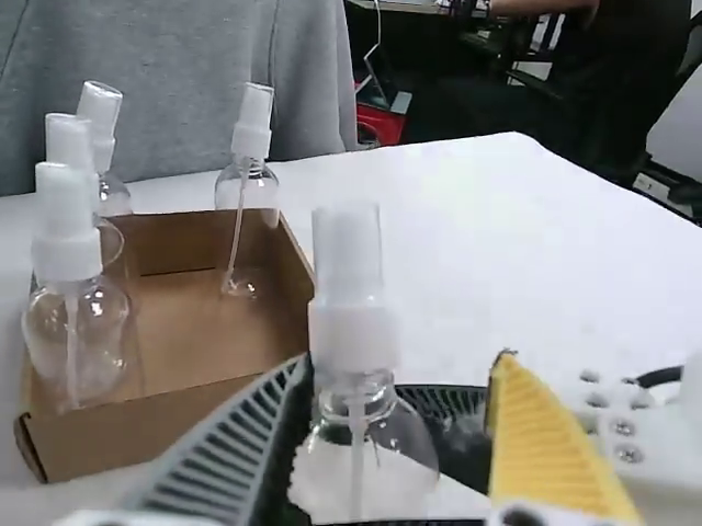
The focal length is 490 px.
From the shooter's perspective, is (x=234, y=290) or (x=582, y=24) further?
(x=582, y=24)

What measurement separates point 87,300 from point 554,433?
19.1 cm

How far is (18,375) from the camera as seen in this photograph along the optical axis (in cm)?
31.0

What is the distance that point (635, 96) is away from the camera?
1.466m

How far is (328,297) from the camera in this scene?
0.422ft

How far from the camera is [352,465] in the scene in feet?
0.432

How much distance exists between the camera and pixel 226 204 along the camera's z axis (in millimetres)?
353

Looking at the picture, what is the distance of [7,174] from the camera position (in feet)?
1.540

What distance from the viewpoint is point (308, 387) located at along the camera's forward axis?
0.424 ft

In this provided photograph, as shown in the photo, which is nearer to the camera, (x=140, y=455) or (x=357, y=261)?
(x=357, y=261)

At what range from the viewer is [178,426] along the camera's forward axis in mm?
266

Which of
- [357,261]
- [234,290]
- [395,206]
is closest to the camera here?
[357,261]

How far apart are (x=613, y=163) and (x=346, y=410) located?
1.720 metres

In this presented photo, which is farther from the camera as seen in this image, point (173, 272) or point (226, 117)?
point (226, 117)

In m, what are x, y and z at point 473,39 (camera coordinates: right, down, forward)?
(0.463, -0.861, 1.917)

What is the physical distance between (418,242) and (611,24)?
132.2 cm

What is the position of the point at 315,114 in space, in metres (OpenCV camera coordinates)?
(-0.046, -0.181, 0.603)

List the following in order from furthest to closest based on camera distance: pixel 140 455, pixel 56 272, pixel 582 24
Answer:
pixel 582 24 → pixel 140 455 → pixel 56 272

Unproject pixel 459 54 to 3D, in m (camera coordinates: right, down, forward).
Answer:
(0.437, -0.863, 2.051)

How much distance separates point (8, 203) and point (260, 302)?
274 mm

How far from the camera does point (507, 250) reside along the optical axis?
47.9 centimetres

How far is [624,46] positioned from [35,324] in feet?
5.361

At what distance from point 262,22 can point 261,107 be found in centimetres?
26.7
